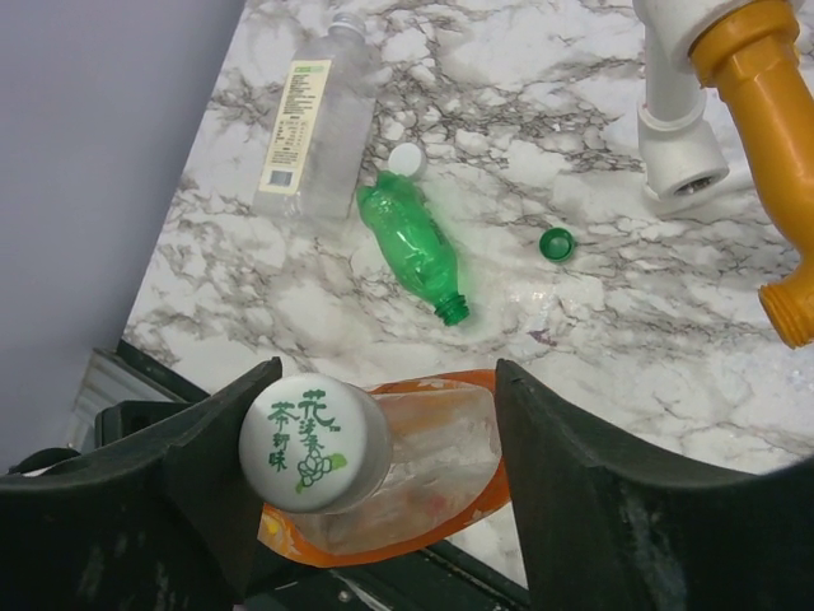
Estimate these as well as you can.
1. Does moving the dark green cap @ (x=557, y=245) a short way to the right in the image take it farther from the small white cap @ (x=408, y=159)?
yes
2. Looking at this photo directly, which side of the picture is the orange tap on, left or right?
right
3. Suppose the orange tap and the slim green bottle @ (x=420, y=253) switched positions. On which side of the slim green bottle @ (x=420, y=253) would the orange tap then be, left or right?
left
4. If you push the dark green cap @ (x=557, y=245) toward the centre of the photo, on which side of it are you, right or left?
right
